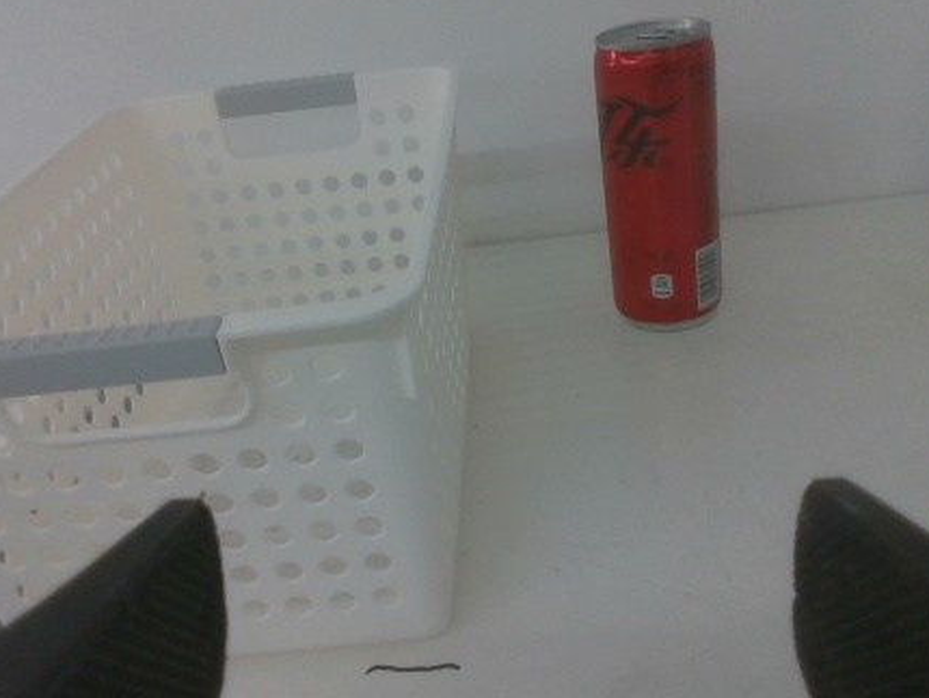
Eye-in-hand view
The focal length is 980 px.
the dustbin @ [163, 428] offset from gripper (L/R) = 3.5 inches to the left
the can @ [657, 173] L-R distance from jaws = 3.2 inches to the right
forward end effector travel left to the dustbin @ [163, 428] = 5.6 inches
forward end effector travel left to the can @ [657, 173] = 13.6 inches
